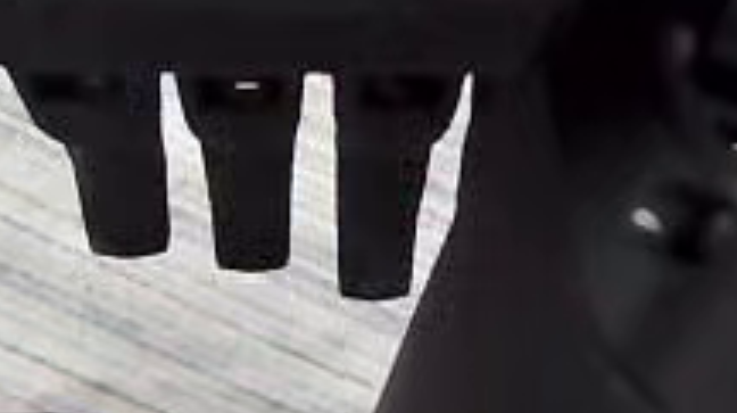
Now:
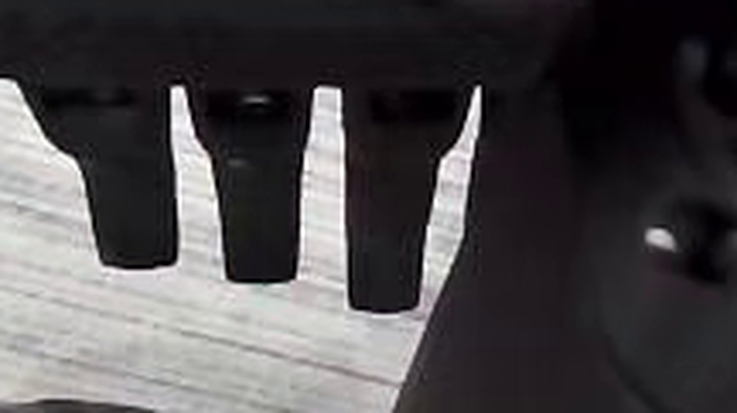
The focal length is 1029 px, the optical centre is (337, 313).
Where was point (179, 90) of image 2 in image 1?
on the gripper
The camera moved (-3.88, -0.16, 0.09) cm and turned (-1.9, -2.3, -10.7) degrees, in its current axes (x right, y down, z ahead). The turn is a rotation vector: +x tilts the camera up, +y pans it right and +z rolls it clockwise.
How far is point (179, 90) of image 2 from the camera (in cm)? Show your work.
Same point in image 1: it moves with the camera, so can't triangulate
Depth by eye: about 7.9 cm
